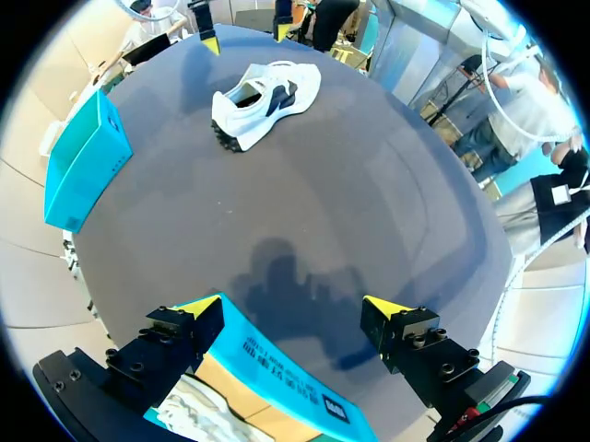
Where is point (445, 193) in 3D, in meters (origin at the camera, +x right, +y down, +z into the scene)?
(0.359, -0.075, 0.353)

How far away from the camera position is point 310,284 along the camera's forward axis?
0.301 meters

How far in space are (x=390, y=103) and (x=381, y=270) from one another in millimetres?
432

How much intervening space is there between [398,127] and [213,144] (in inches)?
16.91

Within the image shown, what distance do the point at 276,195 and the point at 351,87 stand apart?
1.238 feet

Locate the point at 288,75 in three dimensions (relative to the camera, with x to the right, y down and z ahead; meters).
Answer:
(-0.010, -0.285, 0.292)

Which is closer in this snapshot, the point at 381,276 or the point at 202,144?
the point at 381,276

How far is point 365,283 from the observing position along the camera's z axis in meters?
0.305

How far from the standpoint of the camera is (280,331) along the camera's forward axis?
282mm

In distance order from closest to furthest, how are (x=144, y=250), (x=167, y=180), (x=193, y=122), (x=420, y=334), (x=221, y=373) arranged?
1. (x=420, y=334)
2. (x=221, y=373)
3. (x=144, y=250)
4. (x=167, y=180)
5. (x=193, y=122)

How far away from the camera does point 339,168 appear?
34.8 cm

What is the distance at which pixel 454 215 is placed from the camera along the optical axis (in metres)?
0.342

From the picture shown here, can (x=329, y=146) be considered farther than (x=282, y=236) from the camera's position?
Yes

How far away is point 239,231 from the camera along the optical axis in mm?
315

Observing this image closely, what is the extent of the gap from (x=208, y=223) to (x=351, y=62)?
235.5 centimetres

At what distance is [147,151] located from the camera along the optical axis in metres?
0.346

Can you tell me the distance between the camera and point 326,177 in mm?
343
